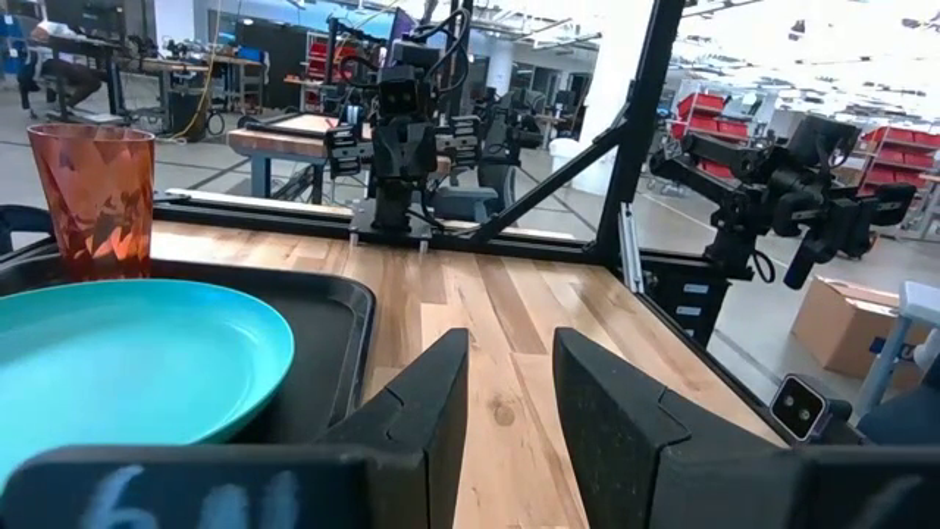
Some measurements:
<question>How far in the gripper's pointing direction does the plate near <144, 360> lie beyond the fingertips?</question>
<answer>22.9 centimeters</answer>
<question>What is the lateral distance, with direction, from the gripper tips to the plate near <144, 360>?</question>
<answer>27.1 centimeters left</answer>
